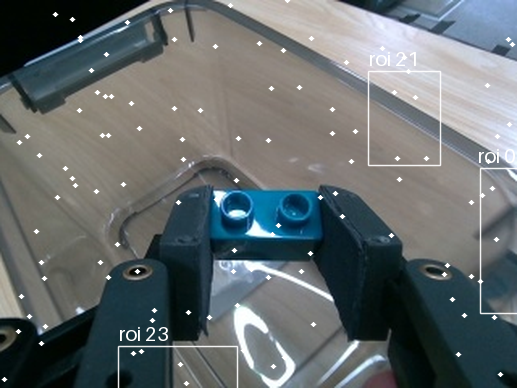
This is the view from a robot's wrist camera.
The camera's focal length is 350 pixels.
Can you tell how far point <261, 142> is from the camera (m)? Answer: 0.278
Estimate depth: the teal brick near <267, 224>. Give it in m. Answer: 0.101
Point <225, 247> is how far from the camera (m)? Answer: 0.100
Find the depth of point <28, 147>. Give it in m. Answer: 0.203
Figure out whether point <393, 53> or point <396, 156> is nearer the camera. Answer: point <396, 156>
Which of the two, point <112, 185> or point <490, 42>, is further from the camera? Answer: point <490, 42>
